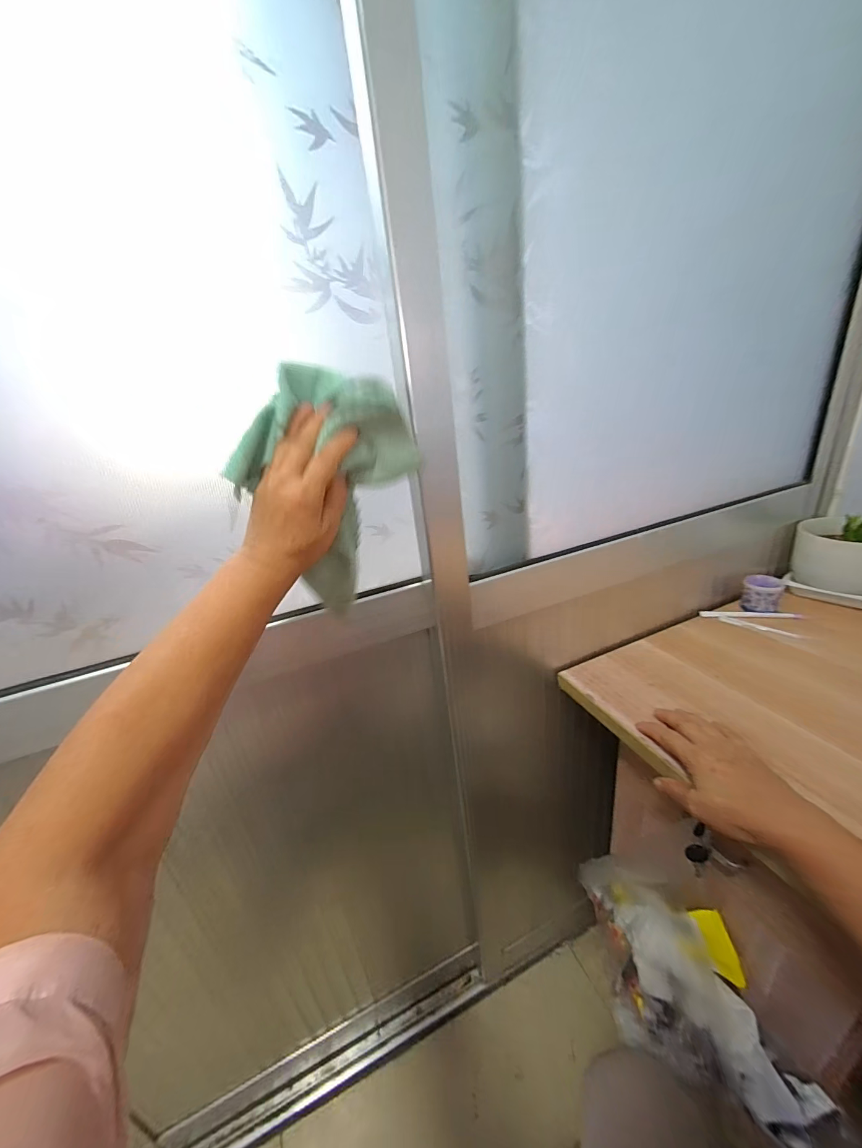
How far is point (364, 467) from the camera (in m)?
0.367
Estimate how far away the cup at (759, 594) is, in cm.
65.8
